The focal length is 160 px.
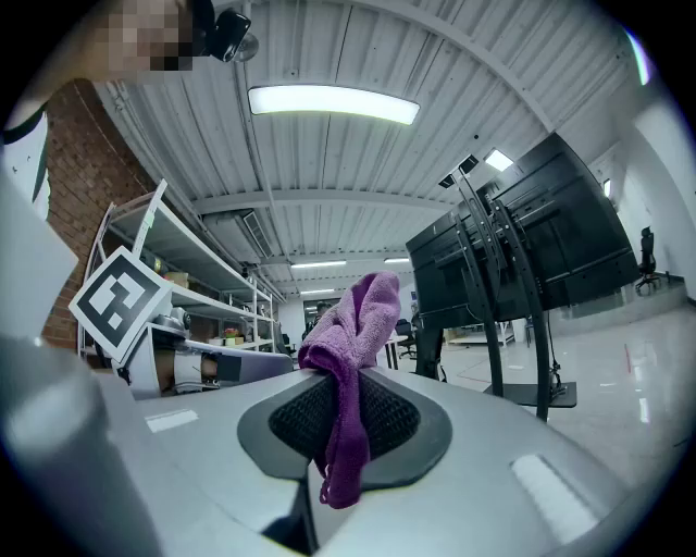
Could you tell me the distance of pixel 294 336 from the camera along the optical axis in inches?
177.88

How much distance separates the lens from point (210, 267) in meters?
1.380

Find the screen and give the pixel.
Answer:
(522, 250)

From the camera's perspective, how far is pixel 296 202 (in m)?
1.942

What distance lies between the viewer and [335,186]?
2033 mm

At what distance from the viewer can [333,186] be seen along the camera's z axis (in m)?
2.027

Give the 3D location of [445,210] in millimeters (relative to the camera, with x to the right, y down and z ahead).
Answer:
(1681, -1213, 2483)

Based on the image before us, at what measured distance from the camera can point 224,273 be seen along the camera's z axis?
1.574m

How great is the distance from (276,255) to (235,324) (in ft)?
5.883

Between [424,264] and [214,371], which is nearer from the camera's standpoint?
[214,371]

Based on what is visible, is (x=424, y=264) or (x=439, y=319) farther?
(x=424, y=264)

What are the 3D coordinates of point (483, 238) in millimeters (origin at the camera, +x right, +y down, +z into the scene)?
(629, -194, 627)

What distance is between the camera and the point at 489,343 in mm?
558

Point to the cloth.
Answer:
[352,325]

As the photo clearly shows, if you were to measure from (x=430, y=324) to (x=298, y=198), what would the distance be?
1990mm

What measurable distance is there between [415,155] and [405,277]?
4625 millimetres

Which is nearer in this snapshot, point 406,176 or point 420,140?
point 420,140

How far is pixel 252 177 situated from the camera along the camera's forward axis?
1647mm

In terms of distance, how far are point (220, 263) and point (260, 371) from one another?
1.718 meters
